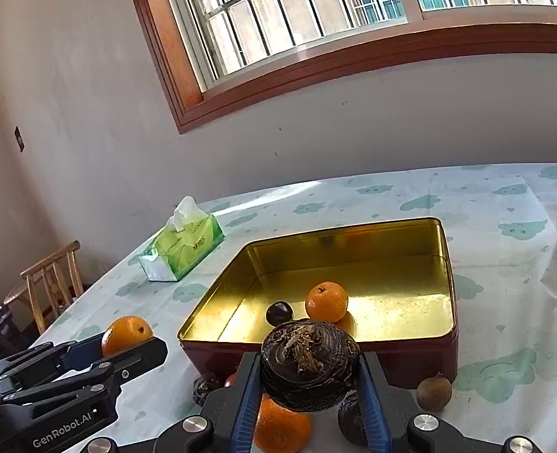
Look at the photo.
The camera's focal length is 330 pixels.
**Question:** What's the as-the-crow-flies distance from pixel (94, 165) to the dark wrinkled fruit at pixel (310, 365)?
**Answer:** Estimated: 1.647m.

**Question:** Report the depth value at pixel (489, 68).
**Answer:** 0.512m or so.

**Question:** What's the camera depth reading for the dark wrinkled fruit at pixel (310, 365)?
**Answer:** It's about 0.099m away.

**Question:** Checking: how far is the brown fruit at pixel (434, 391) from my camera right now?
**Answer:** I'd say 0.169m.

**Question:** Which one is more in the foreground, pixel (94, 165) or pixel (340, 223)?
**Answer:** Looks like pixel (340, 223).

